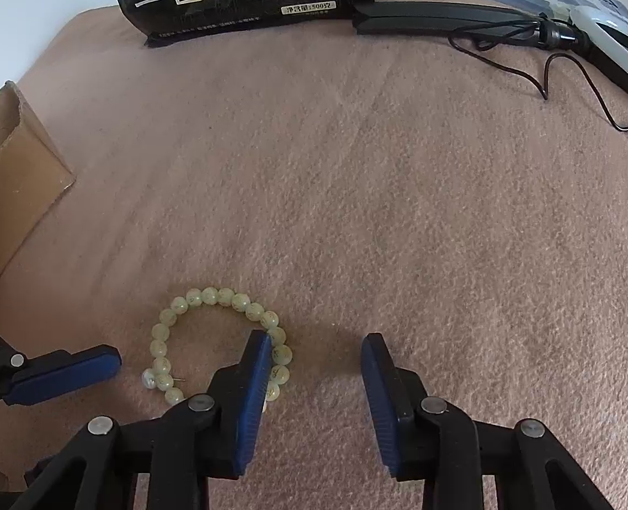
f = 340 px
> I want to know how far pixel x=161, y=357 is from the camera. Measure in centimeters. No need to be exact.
13
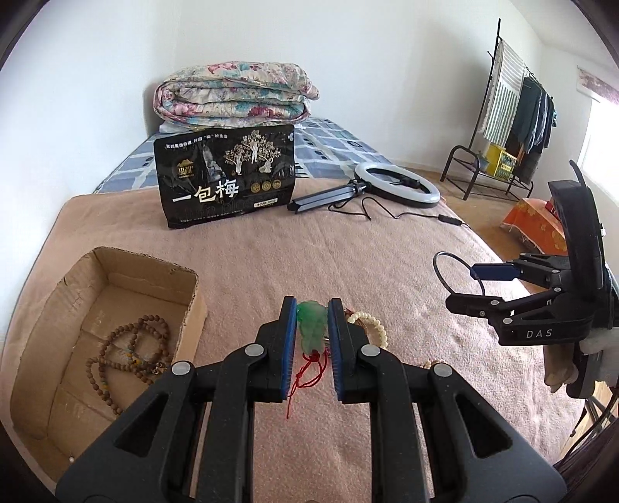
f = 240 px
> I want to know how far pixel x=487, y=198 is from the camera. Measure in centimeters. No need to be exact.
181
